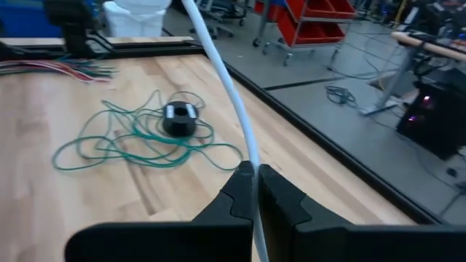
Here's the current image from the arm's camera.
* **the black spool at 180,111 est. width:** 55 mm.
